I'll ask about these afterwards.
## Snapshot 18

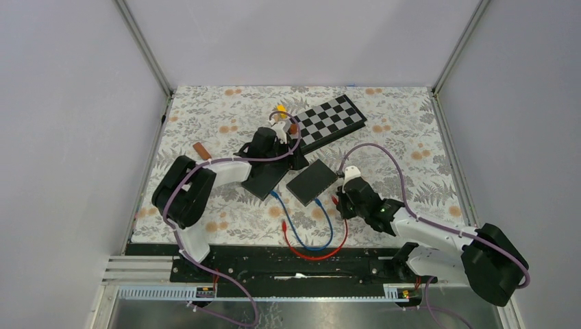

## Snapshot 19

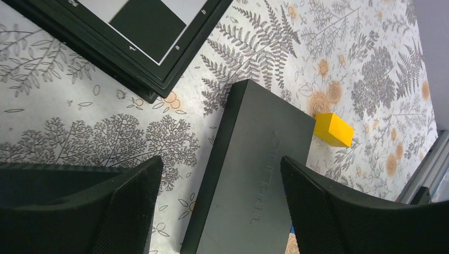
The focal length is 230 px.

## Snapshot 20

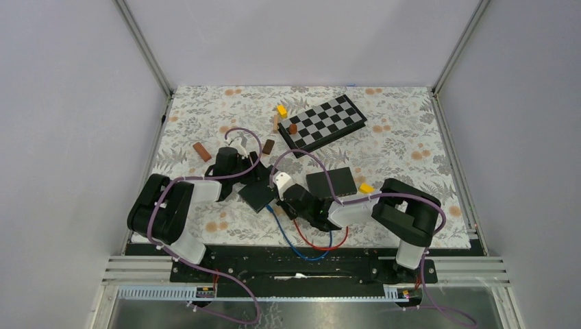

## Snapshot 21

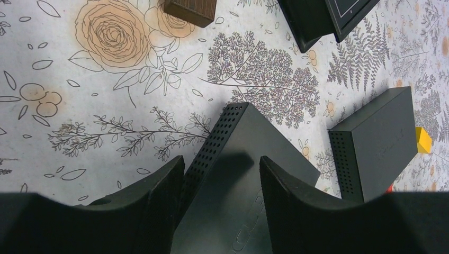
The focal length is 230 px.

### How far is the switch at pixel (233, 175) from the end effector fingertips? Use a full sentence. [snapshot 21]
The straight-line distance between the gripper tips and the switch at pixel (233, 175) is 0.5 in.

